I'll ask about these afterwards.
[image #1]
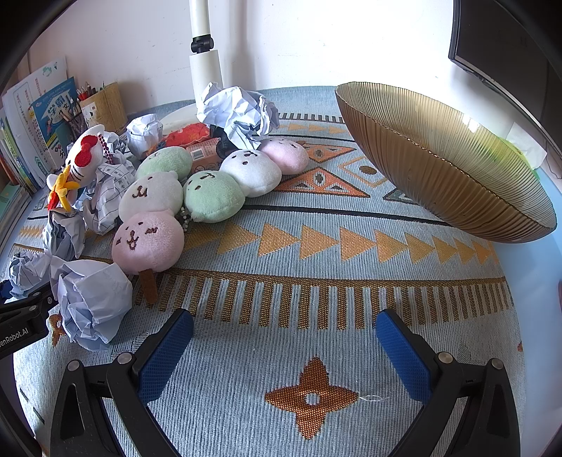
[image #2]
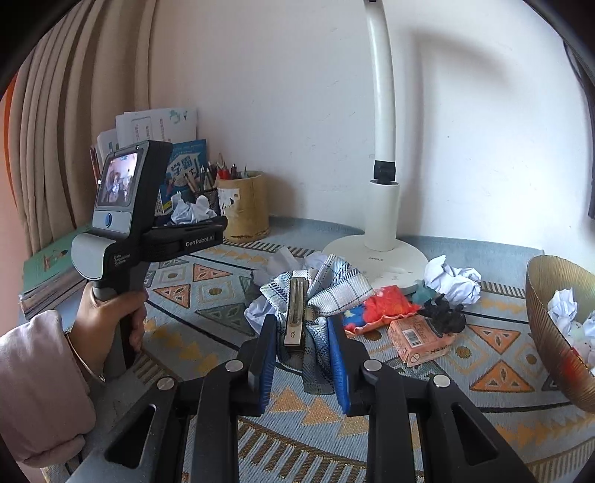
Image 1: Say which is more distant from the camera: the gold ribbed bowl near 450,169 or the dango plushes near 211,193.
the dango plushes
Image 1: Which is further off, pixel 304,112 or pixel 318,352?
pixel 304,112
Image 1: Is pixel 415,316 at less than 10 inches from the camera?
yes
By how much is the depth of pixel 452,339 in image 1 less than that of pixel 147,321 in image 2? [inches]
5.1 inches
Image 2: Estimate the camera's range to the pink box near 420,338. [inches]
6.7 inches
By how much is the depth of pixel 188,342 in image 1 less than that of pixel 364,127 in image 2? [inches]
9.0 inches
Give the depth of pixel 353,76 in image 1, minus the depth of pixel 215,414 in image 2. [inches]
9.2 inches
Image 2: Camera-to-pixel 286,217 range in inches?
18.2 inches
